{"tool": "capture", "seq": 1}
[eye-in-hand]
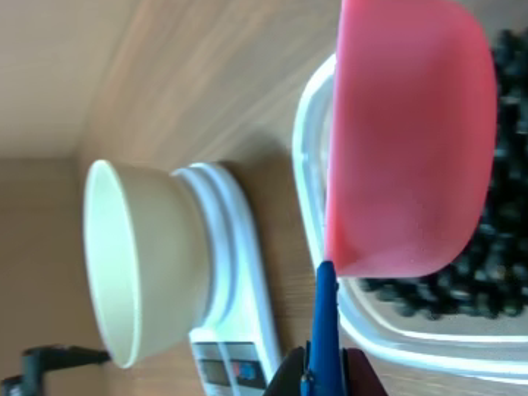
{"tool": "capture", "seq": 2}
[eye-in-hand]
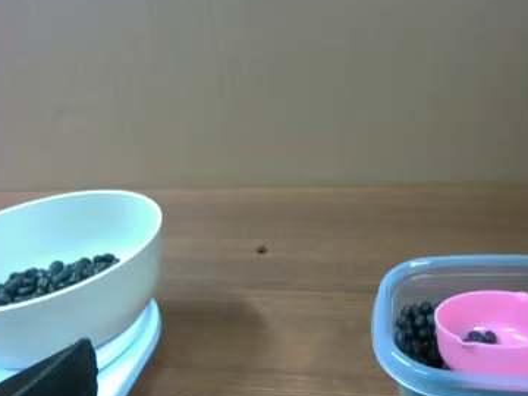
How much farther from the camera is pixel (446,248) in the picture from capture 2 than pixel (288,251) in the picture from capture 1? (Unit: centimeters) 10 cm.
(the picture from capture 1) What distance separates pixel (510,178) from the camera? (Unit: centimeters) 15 cm.
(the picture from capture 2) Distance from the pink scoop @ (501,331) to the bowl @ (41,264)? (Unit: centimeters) 37 cm.
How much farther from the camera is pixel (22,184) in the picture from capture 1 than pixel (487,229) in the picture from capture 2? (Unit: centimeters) 63 cm.
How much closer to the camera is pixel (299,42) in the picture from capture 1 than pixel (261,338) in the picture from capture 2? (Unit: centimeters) 7 cm.
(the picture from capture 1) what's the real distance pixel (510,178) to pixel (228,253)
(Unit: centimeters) 25 cm.
